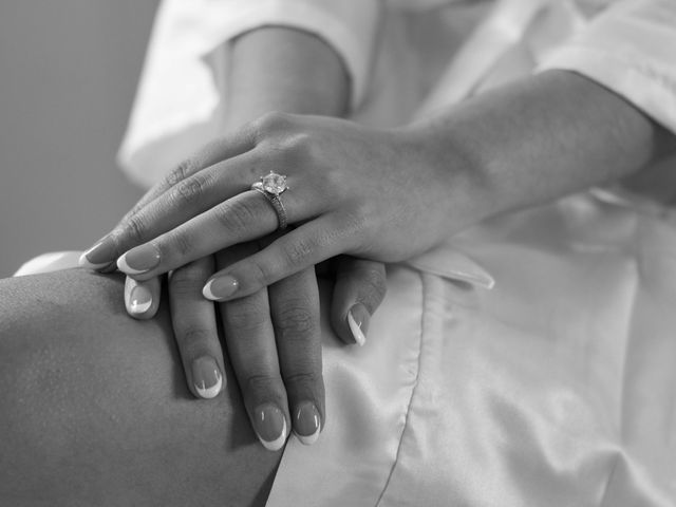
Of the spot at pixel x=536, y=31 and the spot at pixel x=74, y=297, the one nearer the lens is the spot at pixel x=74, y=297.
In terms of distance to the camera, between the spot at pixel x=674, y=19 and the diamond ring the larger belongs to the spot at pixel x=674, y=19.
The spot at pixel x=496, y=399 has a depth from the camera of 58.1 cm.
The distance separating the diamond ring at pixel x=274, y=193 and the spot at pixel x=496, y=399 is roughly 12.9 cm.
